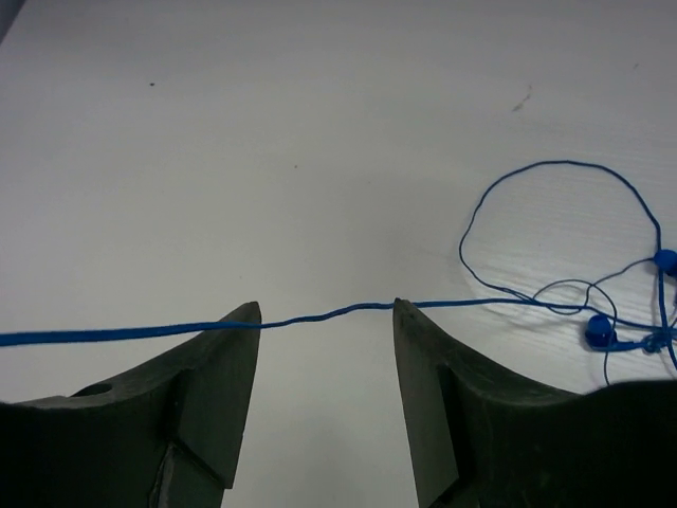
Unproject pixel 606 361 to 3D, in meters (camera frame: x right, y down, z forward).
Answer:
(0.156, 0.061, 0.242)

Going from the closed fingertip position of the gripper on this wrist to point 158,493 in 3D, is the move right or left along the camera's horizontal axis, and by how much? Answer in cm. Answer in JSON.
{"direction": "left", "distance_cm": 2.6}

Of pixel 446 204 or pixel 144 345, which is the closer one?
pixel 446 204

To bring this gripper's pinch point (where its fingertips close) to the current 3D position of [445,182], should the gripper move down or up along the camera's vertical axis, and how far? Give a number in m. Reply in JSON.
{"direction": "up", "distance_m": 0.074}

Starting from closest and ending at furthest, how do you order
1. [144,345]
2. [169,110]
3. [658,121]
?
[658,121]
[144,345]
[169,110]

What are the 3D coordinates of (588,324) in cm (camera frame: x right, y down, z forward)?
(14.9, 4.0, 24.9)

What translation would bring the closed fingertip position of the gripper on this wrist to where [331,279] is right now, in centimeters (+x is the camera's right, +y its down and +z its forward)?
(-0.1, -0.3, 15.8)

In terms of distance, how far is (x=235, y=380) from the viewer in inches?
4.38

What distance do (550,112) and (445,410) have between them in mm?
291

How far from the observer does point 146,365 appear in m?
0.09

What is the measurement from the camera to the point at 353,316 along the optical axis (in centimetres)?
29.4

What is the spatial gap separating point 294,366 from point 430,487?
0.22m

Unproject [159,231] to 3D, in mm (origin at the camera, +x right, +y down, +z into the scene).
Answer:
(-160, -23, 368)

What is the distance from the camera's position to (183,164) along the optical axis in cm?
38.3

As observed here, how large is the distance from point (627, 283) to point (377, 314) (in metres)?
0.16

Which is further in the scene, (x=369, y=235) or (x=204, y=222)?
(x=204, y=222)

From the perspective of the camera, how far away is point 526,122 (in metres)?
0.30

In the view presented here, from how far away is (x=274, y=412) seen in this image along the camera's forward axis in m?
0.29

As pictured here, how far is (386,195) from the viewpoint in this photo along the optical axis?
1.034 feet

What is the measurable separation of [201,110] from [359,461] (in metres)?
0.33

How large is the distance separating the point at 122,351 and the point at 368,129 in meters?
0.27

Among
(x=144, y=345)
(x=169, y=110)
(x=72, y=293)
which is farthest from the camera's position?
(x=169, y=110)

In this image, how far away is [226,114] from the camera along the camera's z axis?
38.6cm

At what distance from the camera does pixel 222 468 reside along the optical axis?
10.0cm

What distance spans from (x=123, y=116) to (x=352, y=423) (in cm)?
37.7

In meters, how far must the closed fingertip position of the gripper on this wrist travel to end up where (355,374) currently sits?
0.15
